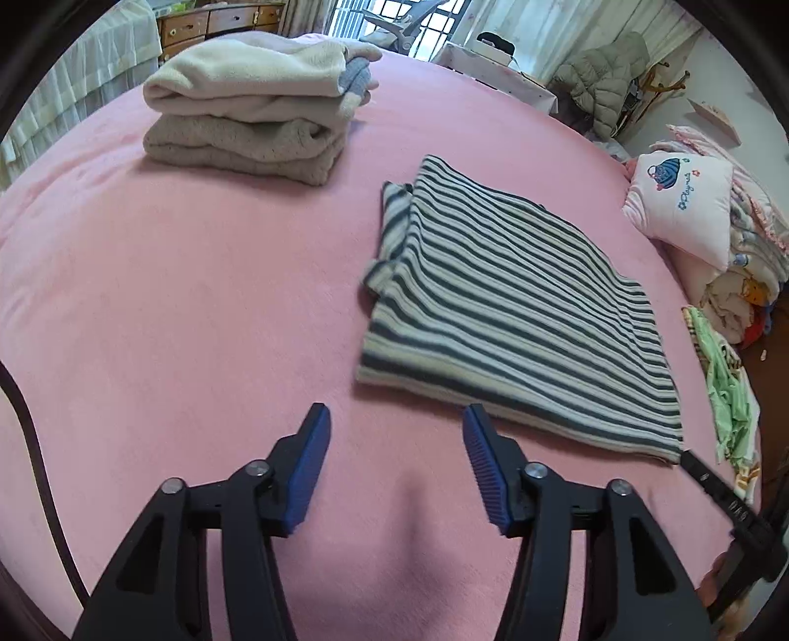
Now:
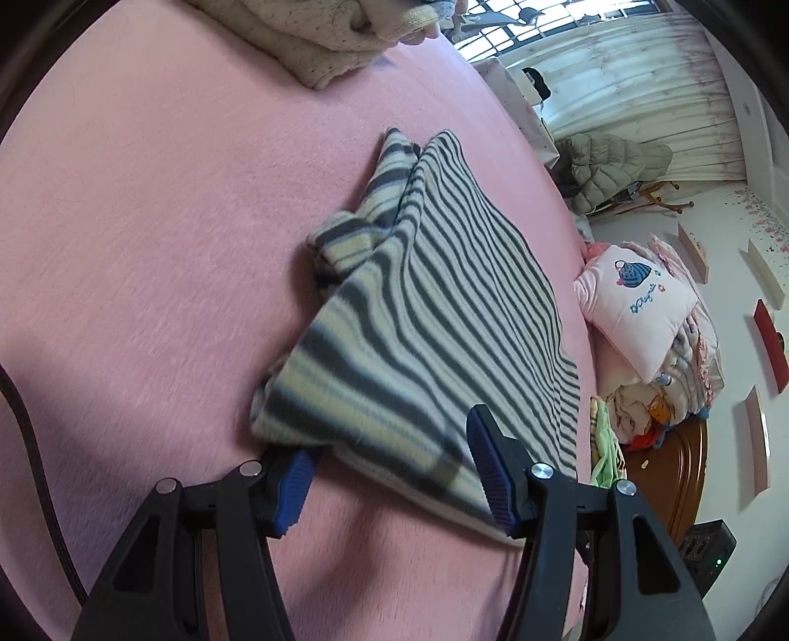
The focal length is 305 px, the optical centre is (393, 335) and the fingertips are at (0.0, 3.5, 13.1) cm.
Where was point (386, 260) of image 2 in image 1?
[399, 277]
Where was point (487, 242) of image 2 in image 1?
[495, 222]
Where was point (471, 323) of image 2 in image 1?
[496, 288]
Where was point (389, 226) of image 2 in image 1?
[398, 256]
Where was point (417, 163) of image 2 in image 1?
[411, 200]
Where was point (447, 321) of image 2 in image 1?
[471, 298]
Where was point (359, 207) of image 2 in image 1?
[379, 253]
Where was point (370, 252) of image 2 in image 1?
[391, 276]
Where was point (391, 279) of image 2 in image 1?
[408, 285]
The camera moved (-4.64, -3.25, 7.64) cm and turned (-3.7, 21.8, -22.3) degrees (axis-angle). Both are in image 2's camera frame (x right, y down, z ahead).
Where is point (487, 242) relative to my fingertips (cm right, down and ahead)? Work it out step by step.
Same point in image 1: (495, 222)
Lens distortion: too large to triangulate
Estimated depth ≈ 25.2 cm
Right of the camera ≈ 8.3 cm
Down from the camera ≈ -8.2 cm
From the fingertips = (right, down, depth) − fingertips = (8.3, -8.2, 25.2) − (0.0, 3.5, 13.1) = (8.3, -11.7, 12.1) cm
Would the fingertips close on that exact spot? no
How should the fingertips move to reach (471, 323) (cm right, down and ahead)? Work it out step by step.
Same point in image 1: (496, 288)
Lens distortion: small
With the camera's turn undone = (496, 288) rotated by (3.7, -21.8, 22.3) degrees = (393, 290)
Shift in x = 393 − 471 = -78 px
Pixels from centre = 393 − 393 = 0 px
Depth = (focal length × move right − pixels from centre × move ahead) / shift = (305 × (-4.64) − 0 × 7.64) / (-78) = (-1415.2 − 0) / (-78) = -1415.2 / (-78) = 18.1 cm
Right of the camera = (x − centre x) × depth / focal length = (471 − 393) × 18.1 / 305 = 4.6 cm
Down from the camera = (y − centre y) × depth / focal length = (323 − 335) × 18.1 / 305 = -0.7 cm
From the fingertips = (right, down, depth) − fingertips = (4.6, -0.7, 18.1) − (0.0, 3.5, 13.1) = (4.6, -4.2, 5.0) cm
Would the fingertips close on that exact spot? no
